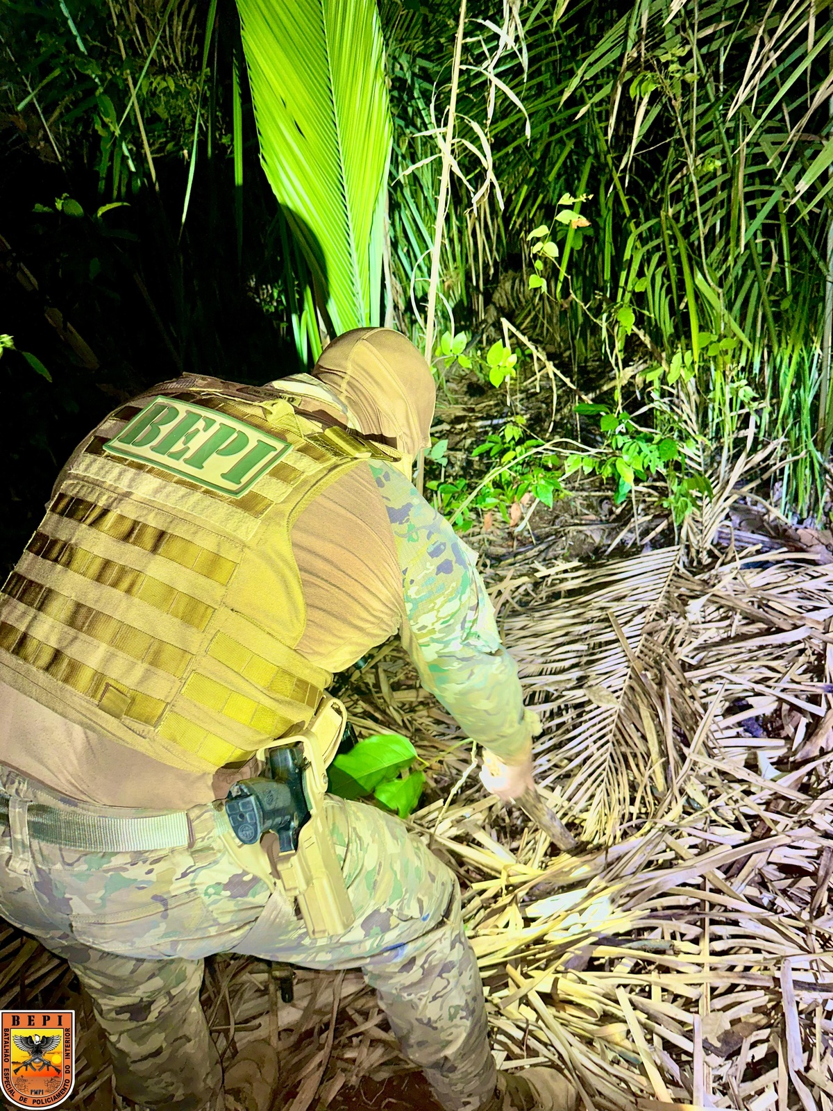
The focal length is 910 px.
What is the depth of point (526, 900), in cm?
191.8
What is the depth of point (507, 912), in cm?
188.7
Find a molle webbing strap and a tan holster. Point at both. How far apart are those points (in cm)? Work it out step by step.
Molle webbing strap: pixel (242, 503), depth ≈ 121.6 cm
Tan holster: pixel (316, 834), depth ≈ 128.4 cm
Offset across the image ≈ 47.1 cm
Depth offset = 128.4 − 121.6 = 6.8 cm
Distance = √(offset across the image² + depth offset²) = √(47.1² + 6.8²) = 47.6 cm
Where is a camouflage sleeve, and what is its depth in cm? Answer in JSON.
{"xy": [452, 622], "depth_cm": 141.9}
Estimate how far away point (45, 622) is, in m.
1.265
